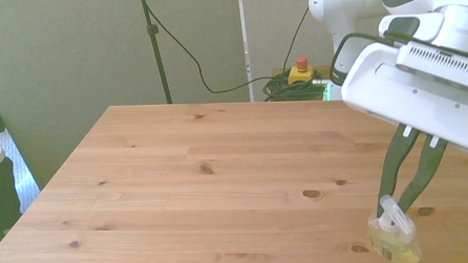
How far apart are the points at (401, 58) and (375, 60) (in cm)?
2.9
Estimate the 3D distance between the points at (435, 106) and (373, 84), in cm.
7.1
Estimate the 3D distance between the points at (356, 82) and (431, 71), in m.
0.080
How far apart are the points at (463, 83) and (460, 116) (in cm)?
3.6
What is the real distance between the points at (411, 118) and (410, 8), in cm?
14.5
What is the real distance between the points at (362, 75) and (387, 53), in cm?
3.6
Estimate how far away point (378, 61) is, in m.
0.453
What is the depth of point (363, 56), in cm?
45.5
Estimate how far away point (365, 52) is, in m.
0.454
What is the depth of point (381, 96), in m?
0.441
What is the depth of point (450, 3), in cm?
41.3
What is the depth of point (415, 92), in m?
0.428
